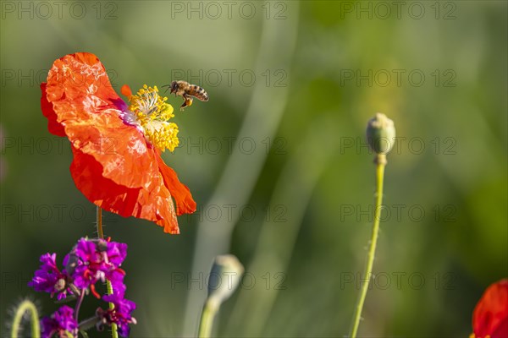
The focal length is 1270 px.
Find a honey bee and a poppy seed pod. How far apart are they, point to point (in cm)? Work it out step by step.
Honey bee: at (187, 92), depth ≈ 44.7 cm
Poppy seed pod: at (223, 279), depth ≈ 29.3 cm
Gap in the image plane ≈ 5.5 cm
Depth gap = 44.7 − 29.3 = 15.4 cm
Total distance = √(gap in the image plane² + depth gap²) = √(5.5² + 15.4²) = 16.4 cm
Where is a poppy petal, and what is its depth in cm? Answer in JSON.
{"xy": [124, 195], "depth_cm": 36.0}
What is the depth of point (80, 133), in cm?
36.0
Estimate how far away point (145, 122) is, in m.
0.40
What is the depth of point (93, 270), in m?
0.31
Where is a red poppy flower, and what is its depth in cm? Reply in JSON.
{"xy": [115, 142], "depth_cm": 37.3}
